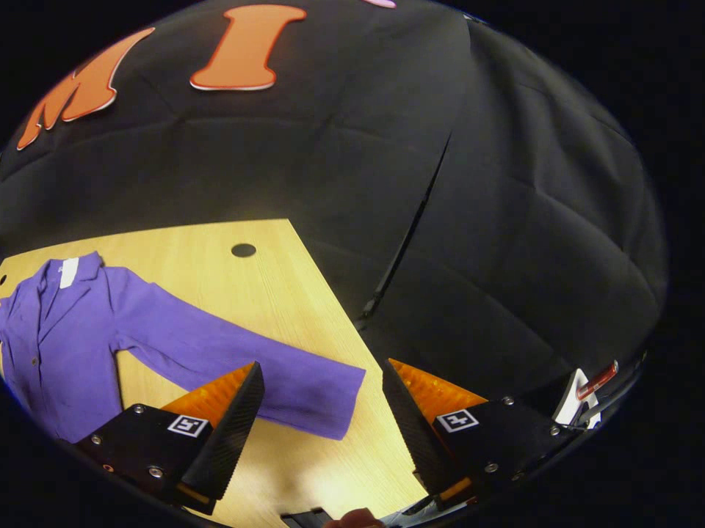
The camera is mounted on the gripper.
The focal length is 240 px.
Tell me how far into the scene the light wooden table @ (255, 279) sits, measured from the camera.
1: 40.8 centimetres 2: 23.3 centimetres

1: 40.8 centimetres

Tell me how far into the scene the point at (318, 435) sits, measured from the camera.
1: 20.0 centimetres 2: 43.7 centimetres

1: 20.0 centimetres

Tell me how far into the scene the point at (358, 299) sits, measured from the camera.
1: 136.0 centimetres 2: 94.3 centimetres

2: 94.3 centimetres

Tell me how far into the scene the point at (386, 144) sits, measured from the camera.
1: 27.1 centimetres 2: 52.5 centimetres

2: 52.5 centimetres

